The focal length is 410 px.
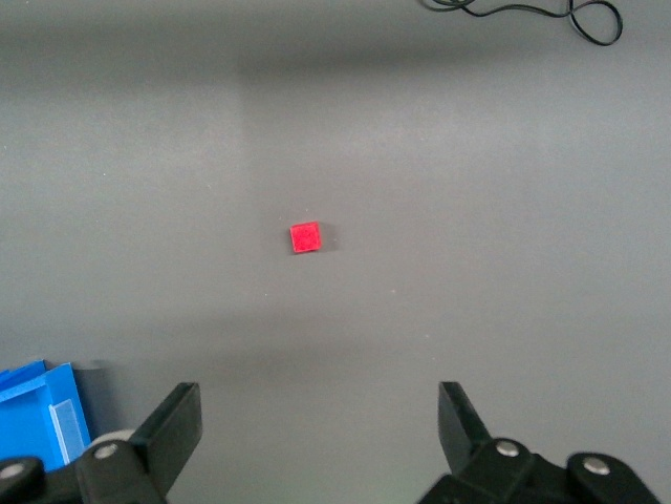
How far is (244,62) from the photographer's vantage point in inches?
21.94

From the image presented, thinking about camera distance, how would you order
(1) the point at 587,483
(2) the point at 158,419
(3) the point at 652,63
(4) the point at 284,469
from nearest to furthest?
1. (1) the point at 587,483
2. (2) the point at 158,419
3. (3) the point at 652,63
4. (4) the point at 284,469

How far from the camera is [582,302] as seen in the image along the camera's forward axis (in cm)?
60.0

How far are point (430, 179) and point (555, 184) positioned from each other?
0.583ft

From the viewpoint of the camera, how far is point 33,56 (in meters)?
0.562

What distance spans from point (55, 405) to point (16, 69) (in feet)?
1.562

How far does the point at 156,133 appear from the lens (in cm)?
57.6

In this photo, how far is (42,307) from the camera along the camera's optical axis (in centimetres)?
62.2

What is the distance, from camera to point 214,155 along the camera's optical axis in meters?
0.579

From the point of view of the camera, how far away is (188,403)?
0.140 m

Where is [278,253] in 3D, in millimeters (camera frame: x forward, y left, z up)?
(599, 88, 0)

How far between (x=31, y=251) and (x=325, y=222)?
0.448 meters

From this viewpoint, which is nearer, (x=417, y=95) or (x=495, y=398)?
(x=417, y=95)

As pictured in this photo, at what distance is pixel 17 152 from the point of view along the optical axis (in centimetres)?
58.5

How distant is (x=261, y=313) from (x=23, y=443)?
408 mm

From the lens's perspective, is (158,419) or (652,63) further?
(652,63)

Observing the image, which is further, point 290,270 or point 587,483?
point 290,270

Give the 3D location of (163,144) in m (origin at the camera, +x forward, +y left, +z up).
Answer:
(0.578, 0.251, 0.156)

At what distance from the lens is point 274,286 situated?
1.993ft

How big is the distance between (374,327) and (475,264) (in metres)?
0.176

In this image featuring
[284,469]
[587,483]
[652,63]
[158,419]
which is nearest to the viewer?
[587,483]

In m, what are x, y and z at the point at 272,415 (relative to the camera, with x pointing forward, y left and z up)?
(0.642, 0.105, -0.256)

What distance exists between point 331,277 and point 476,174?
255mm
